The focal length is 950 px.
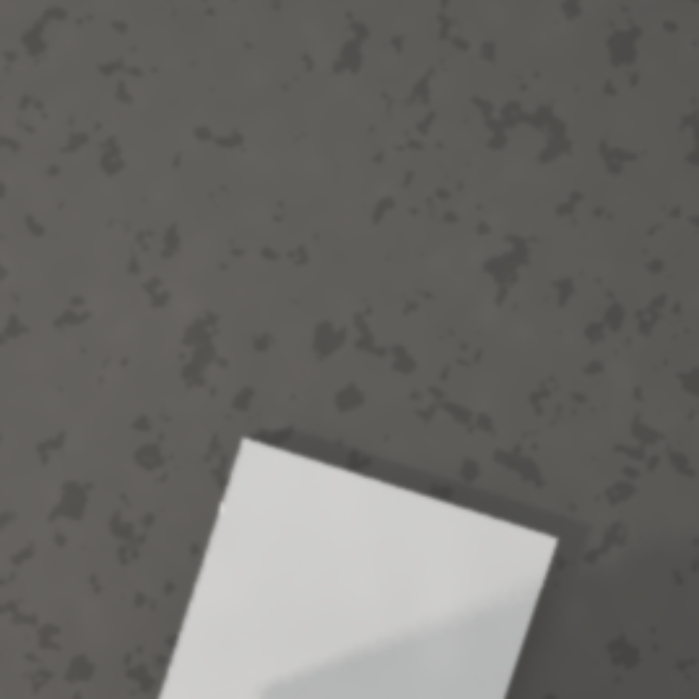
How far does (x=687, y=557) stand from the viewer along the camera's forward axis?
0.170 m

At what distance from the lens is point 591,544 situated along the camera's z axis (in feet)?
0.549

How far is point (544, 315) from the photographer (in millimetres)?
169

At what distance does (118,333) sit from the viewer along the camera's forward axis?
0.513 ft

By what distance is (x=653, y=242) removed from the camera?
17.2 cm

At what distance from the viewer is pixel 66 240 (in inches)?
6.14

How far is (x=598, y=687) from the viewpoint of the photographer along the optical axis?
166mm

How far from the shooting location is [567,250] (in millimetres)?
170

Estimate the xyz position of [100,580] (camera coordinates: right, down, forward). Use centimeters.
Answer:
(-4.2, 3.9, 15.3)
